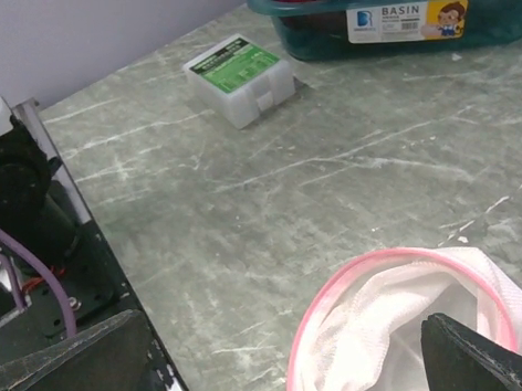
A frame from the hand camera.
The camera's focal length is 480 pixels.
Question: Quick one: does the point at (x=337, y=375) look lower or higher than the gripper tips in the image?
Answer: lower

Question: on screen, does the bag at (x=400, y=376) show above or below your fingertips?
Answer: below

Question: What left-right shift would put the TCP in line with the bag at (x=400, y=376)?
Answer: right: 77 mm

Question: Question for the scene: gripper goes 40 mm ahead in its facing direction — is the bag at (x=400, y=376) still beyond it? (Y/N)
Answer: Y

